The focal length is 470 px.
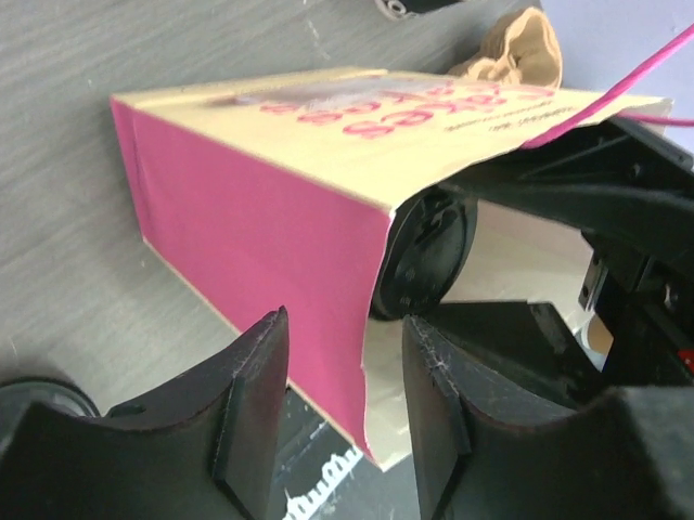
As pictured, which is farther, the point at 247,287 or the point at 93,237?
the point at 93,237

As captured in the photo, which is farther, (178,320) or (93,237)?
(178,320)

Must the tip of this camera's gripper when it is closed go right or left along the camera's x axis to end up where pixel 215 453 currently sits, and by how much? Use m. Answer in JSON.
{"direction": "left", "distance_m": 0.018}

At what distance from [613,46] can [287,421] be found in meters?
0.67

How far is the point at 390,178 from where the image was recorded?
5.96 inches

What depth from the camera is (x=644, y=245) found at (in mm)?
152

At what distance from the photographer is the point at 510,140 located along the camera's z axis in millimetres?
188

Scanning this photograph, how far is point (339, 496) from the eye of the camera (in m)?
0.50

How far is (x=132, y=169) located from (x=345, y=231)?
238mm

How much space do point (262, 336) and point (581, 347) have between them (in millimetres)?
176

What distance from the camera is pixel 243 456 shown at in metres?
0.08

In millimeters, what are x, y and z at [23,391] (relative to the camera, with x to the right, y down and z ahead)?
(-207, 84, 297)

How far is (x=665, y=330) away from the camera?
0.18 meters

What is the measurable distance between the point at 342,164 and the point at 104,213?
0.26 meters

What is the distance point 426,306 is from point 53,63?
305 millimetres

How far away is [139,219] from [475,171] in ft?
0.86

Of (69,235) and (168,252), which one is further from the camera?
(69,235)

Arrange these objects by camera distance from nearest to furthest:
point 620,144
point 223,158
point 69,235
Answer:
point 620,144 → point 223,158 → point 69,235

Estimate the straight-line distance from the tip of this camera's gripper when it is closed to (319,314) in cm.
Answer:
3.0

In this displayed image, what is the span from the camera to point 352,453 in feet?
1.66

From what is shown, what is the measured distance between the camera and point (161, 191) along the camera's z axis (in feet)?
0.94

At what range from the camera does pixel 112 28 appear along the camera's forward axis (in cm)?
34.5

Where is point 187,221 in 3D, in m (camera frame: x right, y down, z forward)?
(-0.090, -0.022, 0.265)

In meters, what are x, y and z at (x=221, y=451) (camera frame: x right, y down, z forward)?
(-0.019, 0.029, 0.071)

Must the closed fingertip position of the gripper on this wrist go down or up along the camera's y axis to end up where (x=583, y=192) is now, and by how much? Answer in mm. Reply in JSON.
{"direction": "up", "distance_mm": 43}

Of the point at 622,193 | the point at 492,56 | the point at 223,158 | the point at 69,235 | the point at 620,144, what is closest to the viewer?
the point at 622,193

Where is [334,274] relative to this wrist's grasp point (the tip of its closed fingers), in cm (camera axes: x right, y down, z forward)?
(-0.3, -1.4, 1.1)
